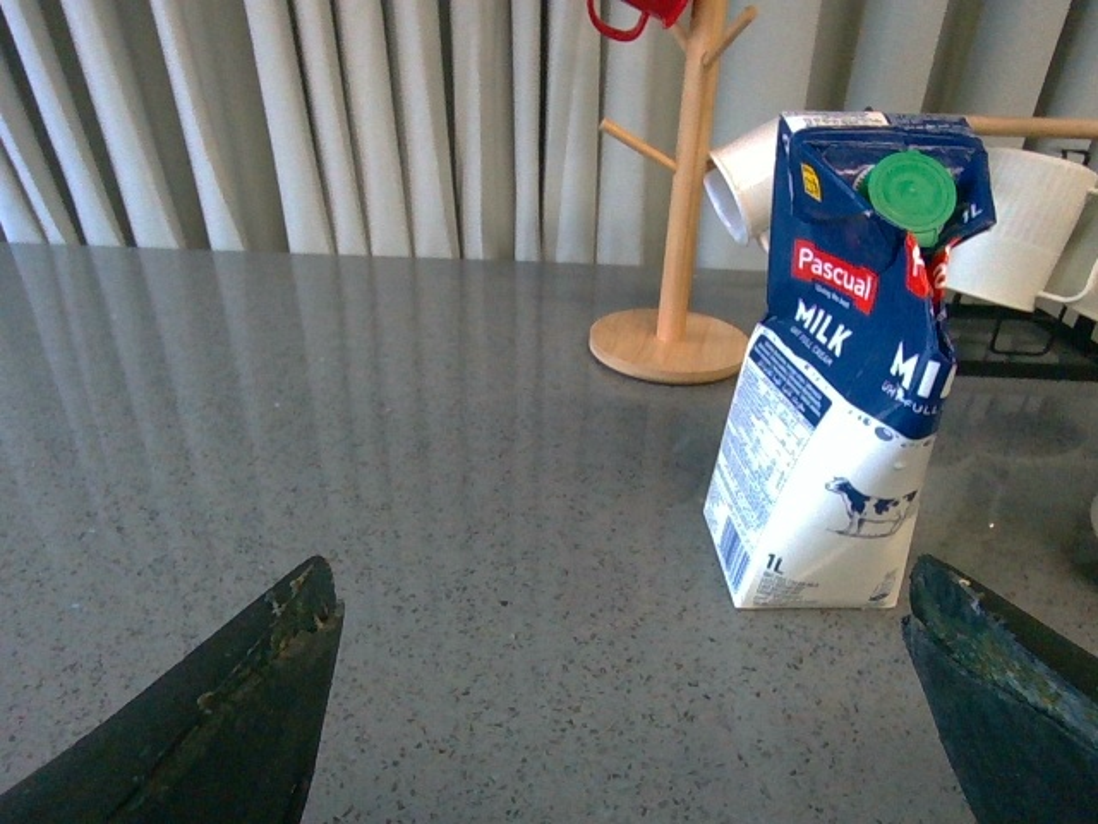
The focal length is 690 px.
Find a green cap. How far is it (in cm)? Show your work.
Pixel: (913, 189)
Edge pixels: (877, 164), (947, 217)
Apparent span = sqrt((947 - 877)^2 + (217 - 164)^2) = 88 px
Real span: about 2.8 cm
Distance = focal length * real span / apparent span = 690 * 2.8 / 88 = 22.0 cm
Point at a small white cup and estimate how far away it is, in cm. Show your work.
Pixel: (1004, 265)
Edge pixels: (1009, 307), (1047, 157)
Apparent span = sqrt((1047 - 1009)^2 + (307 - 157)^2) = 155 px
Real span: about 9.8 cm
Distance = focal length * real span / apparent span = 690 * 9.8 / 155 = 43.6 cm
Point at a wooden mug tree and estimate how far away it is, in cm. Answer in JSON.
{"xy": [669, 344], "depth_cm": 53.2}
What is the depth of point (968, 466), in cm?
41.2
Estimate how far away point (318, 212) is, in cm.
73.8
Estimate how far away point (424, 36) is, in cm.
63.8
